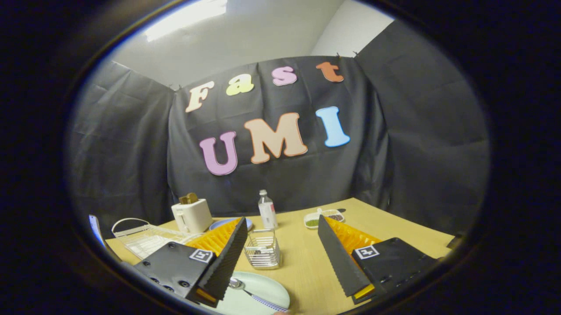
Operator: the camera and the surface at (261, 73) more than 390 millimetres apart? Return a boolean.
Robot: true
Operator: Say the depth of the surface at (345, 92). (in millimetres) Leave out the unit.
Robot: 858
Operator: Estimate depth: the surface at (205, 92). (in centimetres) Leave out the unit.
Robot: 96
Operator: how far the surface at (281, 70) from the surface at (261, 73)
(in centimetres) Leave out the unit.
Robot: 17
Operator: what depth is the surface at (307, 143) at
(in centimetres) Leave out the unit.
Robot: 87
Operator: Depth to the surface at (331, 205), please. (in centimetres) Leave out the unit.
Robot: 67
